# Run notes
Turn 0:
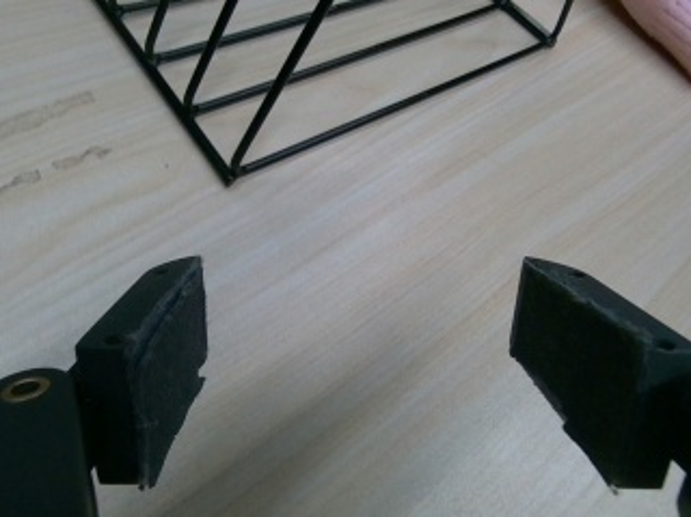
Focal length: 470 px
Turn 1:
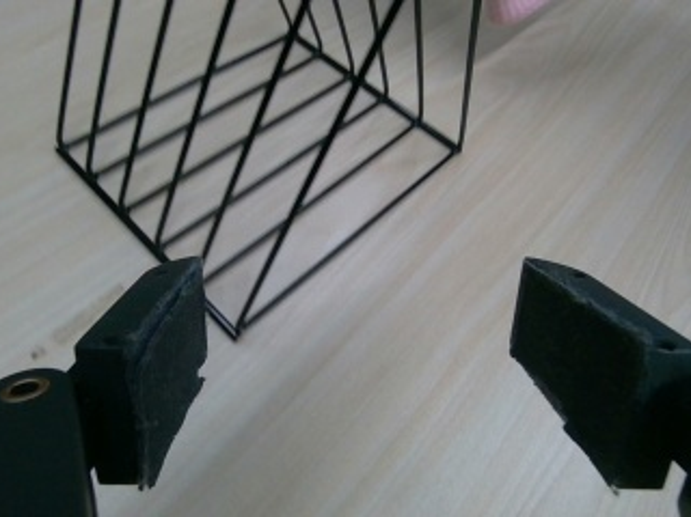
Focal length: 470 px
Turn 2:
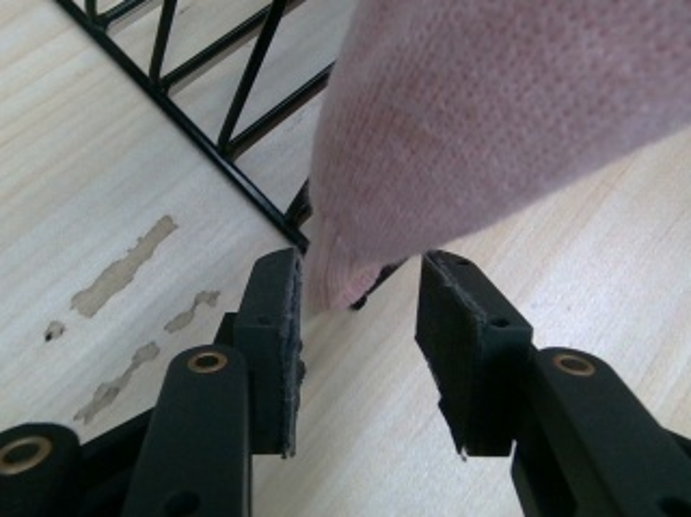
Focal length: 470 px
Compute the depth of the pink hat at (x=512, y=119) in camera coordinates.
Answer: 6 centimeters.
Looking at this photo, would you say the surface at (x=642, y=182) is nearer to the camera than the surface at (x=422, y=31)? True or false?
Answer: False.
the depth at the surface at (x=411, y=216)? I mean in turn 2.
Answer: 7 centimeters.
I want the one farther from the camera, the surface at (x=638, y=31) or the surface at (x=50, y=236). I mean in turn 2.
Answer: The surface at (x=50, y=236).
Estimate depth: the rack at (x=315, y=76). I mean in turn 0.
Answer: 20 centimeters.
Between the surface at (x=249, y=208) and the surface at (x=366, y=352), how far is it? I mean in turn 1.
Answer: 11 centimeters.
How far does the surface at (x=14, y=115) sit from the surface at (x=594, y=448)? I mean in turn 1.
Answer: 34 centimeters.
